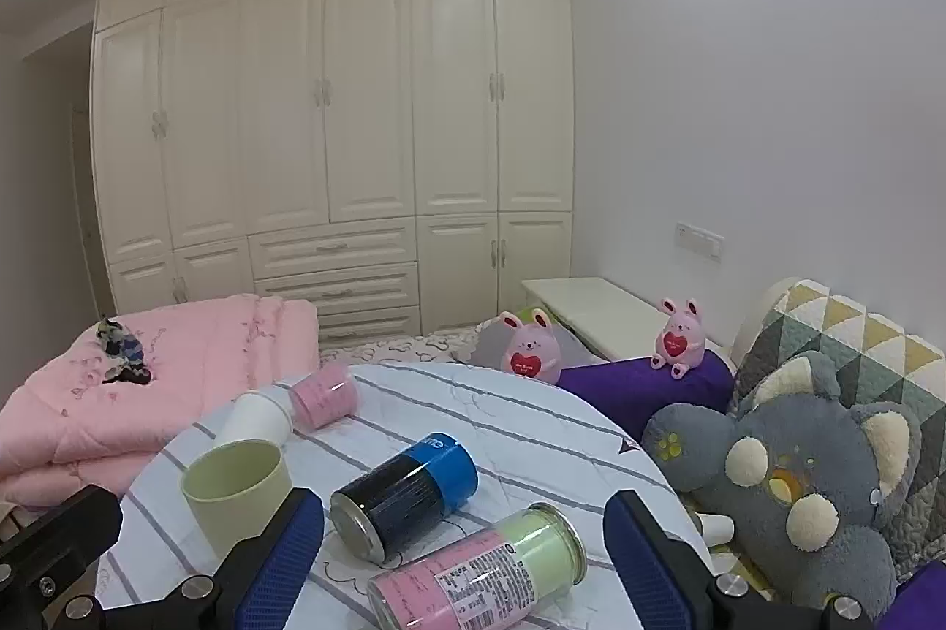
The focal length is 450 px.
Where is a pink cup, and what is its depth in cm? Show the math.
Pixel: (324, 395)
Edges: (312, 374), (332, 421)
Size in pixels = √((332 - 312)² + (421 - 374)²) = 51 px
True size ≈ 5.7 cm
Depth = focal length × true size / size in pixels = 450 × 5.7 / 51 = 50.3 cm
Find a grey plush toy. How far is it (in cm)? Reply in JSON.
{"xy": [808, 474], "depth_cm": 56.9}
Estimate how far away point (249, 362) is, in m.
1.107
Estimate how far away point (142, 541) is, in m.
0.321
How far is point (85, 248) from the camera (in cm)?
251.8
